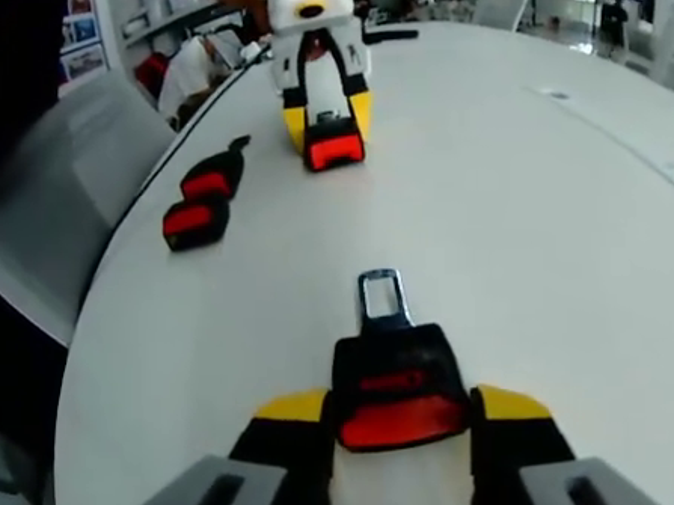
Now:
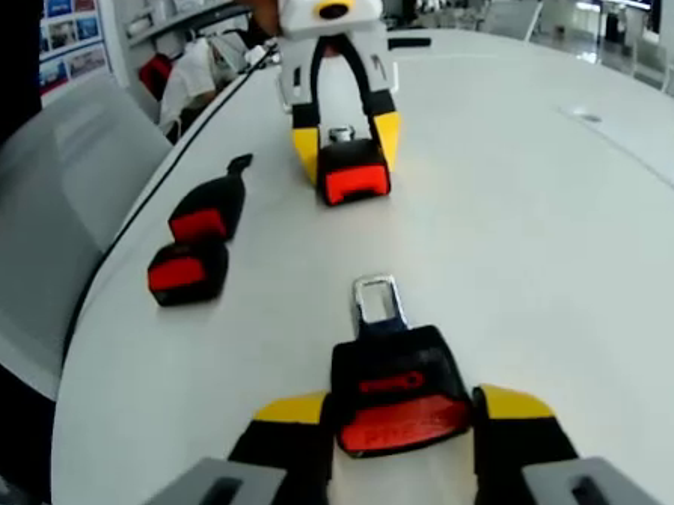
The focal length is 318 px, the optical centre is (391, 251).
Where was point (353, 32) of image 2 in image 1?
[331, 27]
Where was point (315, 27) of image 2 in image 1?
[298, 25]
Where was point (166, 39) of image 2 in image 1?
[162, 38]
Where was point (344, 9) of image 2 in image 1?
[320, 9]
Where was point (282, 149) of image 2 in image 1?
[276, 131]
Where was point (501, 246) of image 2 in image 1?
[453, 192]
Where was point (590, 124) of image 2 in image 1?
[561, 102]
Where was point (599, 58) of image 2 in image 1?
[595, 48]
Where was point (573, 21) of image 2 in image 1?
[568, 12]
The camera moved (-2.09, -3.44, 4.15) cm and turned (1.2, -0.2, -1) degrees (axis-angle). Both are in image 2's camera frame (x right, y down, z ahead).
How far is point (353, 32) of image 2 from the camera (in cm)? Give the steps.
Match in image 1: (331, 27)
Lens distortion: too large to triangulate
Depth ≈ 20.7 cm
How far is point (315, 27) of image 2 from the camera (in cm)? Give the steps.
Match in image 1: (298, 25)
Lens distortion: too large to triangulate
Depth ≈ 18.2 cm
